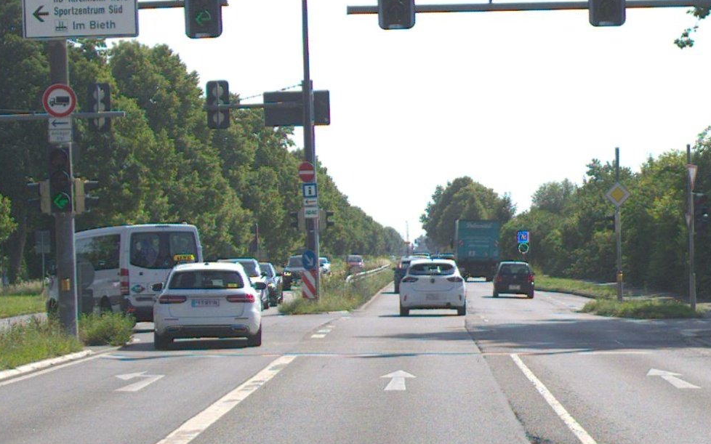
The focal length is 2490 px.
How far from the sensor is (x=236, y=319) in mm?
41934

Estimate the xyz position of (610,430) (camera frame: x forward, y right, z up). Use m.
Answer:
(21.68, 2.22, -1.81)

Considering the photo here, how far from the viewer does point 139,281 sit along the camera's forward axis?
54766 millimetres

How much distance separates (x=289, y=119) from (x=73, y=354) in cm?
3583

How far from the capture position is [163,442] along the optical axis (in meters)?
20.8

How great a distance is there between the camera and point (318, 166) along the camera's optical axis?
70109 mm

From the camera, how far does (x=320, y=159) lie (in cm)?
7009

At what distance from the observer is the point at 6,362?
32.1m

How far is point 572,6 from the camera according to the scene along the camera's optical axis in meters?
43.9

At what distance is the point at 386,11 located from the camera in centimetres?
4402

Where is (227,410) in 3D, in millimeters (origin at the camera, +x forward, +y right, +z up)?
(24904, -1276, -1869)

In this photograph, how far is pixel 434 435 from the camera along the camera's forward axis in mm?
21516

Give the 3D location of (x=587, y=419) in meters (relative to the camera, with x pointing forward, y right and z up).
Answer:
(23.22, 2.17, -1.84)
